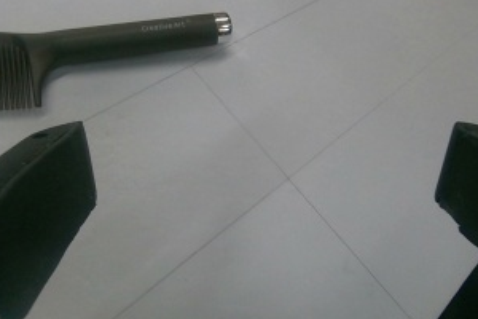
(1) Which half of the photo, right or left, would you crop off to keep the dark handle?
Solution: Right
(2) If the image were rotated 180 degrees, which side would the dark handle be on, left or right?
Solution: Right
